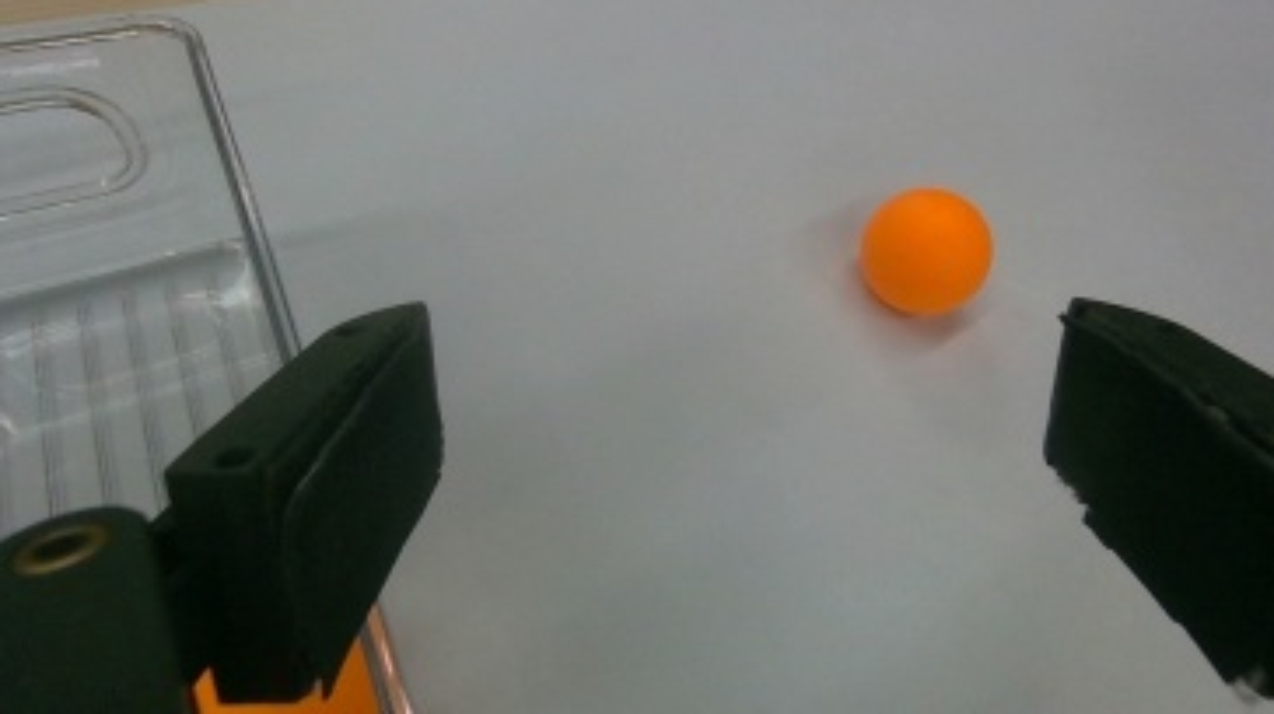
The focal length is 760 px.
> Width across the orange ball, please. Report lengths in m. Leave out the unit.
0.038
